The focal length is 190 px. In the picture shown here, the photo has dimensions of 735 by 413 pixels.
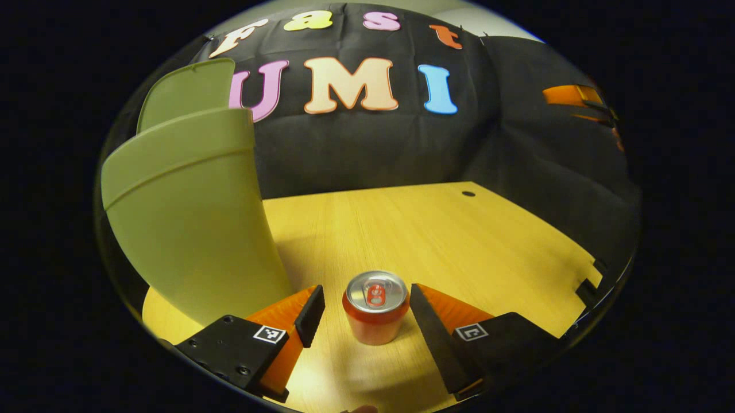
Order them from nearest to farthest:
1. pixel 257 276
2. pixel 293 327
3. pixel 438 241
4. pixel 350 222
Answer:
pixel 293 327, pixel 257 276, pixel 438 241, pixel 350 222

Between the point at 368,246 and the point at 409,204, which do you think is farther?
the point at 409,204

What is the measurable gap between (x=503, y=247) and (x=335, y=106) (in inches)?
25.68

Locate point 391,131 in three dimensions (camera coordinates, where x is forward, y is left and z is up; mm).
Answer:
(578, -83, 306)

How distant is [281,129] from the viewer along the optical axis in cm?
50.1

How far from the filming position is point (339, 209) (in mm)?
503

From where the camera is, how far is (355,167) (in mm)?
618

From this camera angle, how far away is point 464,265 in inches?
10.81

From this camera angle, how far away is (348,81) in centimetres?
46.6

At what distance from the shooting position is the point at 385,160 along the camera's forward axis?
625mm

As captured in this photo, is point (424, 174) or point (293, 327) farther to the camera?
point (424, 174)

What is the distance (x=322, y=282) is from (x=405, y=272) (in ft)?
0.442

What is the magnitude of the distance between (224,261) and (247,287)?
0.046 meters

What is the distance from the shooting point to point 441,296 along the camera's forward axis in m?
0.108

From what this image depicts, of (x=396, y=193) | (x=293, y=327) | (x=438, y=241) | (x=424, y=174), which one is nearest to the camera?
(x=293, y=327)

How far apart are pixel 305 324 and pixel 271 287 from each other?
0.389 ft

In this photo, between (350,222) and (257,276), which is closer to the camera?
(257,276)

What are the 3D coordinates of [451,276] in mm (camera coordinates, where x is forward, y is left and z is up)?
(257, -138, -126)

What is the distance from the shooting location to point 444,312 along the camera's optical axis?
0.284 feet

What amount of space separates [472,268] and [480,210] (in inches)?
10.90

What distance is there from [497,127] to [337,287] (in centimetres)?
81.4

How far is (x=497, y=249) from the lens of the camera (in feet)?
0.983

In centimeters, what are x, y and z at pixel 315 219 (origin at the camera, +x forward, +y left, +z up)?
(44.9, 13.3, -3.1)
